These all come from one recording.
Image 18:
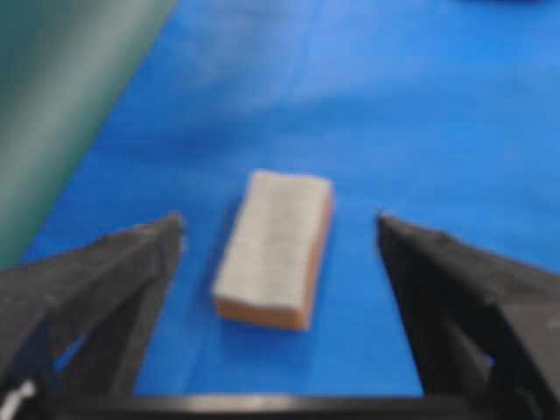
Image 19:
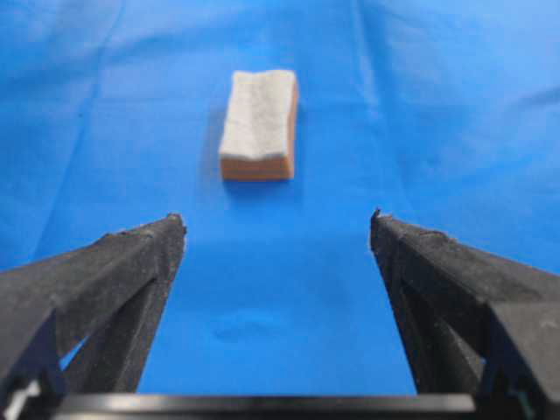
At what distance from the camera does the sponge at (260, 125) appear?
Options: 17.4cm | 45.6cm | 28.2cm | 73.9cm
45.6cm
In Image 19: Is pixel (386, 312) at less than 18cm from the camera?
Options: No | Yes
No
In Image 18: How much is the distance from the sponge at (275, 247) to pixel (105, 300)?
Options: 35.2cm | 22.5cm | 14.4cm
22.5cm
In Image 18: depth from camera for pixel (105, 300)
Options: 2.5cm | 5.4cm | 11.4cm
11.4cm
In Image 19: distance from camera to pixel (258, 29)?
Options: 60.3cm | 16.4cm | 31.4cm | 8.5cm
60.3cm
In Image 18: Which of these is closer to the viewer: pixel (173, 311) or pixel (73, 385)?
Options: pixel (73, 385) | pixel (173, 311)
pixel (73, 385)
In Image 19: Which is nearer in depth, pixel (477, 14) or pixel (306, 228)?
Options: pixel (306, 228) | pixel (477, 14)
pixel (306, 228)
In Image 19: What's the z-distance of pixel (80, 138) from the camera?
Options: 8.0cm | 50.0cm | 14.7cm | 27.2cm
50.0cm
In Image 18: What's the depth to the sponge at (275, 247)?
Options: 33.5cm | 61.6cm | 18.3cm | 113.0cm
33.5cm
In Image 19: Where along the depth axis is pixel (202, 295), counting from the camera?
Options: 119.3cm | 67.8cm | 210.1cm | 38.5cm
38.5cm
